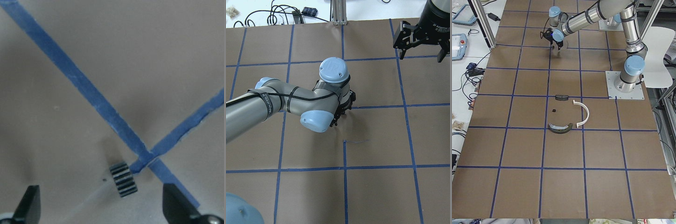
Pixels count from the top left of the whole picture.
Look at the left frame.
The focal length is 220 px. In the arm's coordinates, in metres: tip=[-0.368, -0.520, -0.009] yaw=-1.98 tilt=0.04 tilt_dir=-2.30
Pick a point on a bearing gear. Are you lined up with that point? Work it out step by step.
Bearing gear: at (123, 180)
Spot straight below the gripper: (100, 190)
Gap right in the image: about 0.015 m
Gap up in the image: about 0.010 m
Image right, in the arm's axes = (cos(yaw), sin(yaw)) = (cos(-1.98), sin(-1.98)) = (-0.398, -0.917)
Image up, in the arm's axes = (-sin(yaw), cos(yaw)) = (0.917, -0.398)
Move = gap right * image right + gap up * image up = 0.015 * (-0.398, -0.917) + 0.010 * (0.917, -0.398) = (0.003, -0.018) m
New position = tip + move = (-0.368, -0.520) + (0.003, -0.018) = (-0.365, -0.538) m
Length of the move = sqrt(0.003^2 + (-0.018)^2) = 0.018 m
Lined up (within 0.02 m)? 0.018 < 0.02, so yes
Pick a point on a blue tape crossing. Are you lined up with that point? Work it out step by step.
Blue tape crossing: at (148, 158)
Spot straight below the gripper: (100, 190)
Gap right in the image: about 0.034 m
Gap up in the image: about 0.025 m
Image right, in the arm's axes = (cos(yaw), sin(yaw)) = (cos(-1.98), sin(-1.98)) = (-0.398, -0.917)
Image up, in the arm's axes = (-sin(yaw), cos(yaw)) = (0.917, -0.398)
Move = gap right * image right + gap up * image up = 0.034 * (-0.398, -0.917) + 0.025 * (0.917, -0.398) = (0.009, -0.041) m
New position = tip + move = (-0.368, -0.520) + (0.009, -0.041) = (-0.359, -0.561) m
Length of the move = sqrt(0.009^2 + (-0.041)^2) = 0.042 m
Lined up (within 0.02 m)? 0.042 >= 0.02, so no
